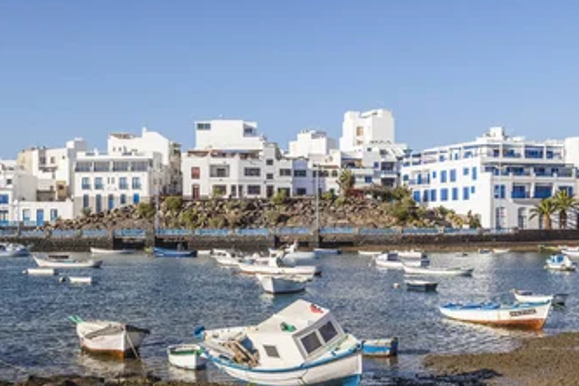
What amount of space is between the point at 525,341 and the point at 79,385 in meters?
19.5

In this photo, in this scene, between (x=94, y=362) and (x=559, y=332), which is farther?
(x=559, y=332)

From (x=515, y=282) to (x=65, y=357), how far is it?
4312cm

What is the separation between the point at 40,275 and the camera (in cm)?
7381

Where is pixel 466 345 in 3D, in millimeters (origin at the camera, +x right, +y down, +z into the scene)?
(7351, 6319, 33906)

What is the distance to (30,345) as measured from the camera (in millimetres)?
34497

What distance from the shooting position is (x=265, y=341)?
926 inches

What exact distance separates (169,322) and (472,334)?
1521 centimetres

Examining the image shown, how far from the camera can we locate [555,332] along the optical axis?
124ft

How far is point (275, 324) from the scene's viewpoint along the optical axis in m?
24.4

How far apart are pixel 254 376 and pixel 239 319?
19835 millimetres

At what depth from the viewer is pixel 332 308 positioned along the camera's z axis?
48.2 m

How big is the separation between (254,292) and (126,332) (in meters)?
28.6

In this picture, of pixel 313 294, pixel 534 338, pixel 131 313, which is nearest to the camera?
pixel 534 338

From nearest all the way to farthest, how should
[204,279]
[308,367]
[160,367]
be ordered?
1. [308,367]
2. [160,367]
3. [204,279]

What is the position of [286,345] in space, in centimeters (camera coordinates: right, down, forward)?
(-10, 432, 2315)

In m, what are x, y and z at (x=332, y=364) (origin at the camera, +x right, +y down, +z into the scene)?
(1.21, 4.77, 22.67)

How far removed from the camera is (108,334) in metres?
30.7

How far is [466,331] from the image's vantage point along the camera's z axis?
37.9 meters

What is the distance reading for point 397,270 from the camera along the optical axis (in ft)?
255

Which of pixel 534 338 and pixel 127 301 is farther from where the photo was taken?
pixel 127 301

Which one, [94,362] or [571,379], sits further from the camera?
[94,362]

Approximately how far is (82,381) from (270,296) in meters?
32.1
